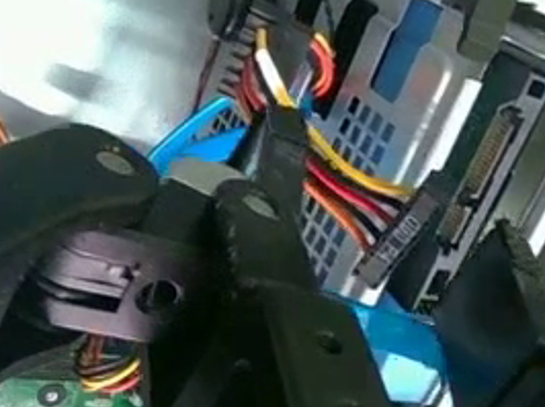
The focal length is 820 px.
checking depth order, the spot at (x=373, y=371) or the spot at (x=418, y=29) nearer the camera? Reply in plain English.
Of the spot at (x=373, y=371) and the spot at (x=418, y=29), the shallower in depth is the spot at (x=373, y=371).
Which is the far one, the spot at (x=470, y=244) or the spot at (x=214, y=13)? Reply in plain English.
For the spot at (x=470, y=244) versus the spot at (x=214, y=13), the deeper object is the spot at (x=214, y=13).
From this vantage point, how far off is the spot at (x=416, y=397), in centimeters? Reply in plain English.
From the viewpoint of this photo, the spot at (x=416, y=397) is 21.9 centimetres away.
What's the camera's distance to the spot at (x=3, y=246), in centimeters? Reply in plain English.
The depth of the spot at (x=3, y=246) is 8.5 centimetres.
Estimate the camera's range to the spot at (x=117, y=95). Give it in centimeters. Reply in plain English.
From the lens, the spot at (x=117, y=95) is about 31.6 centimetres away.
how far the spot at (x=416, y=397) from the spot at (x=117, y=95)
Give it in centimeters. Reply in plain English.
The spot at (x=416, y=397) and the spot at (x=117, y=95) sit about 16.7 centimetres from each other.
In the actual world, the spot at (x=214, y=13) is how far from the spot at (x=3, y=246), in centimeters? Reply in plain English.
As the crow flies, the spot at (x=214, y=13) to the spot at (x=3, y=246) is 21.4 centimetres.
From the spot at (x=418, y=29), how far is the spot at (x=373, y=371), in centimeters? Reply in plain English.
Going straight from the spot at (x=418, y=29) to the spot at (x=373, y=371) covers 14.7 centimetres.
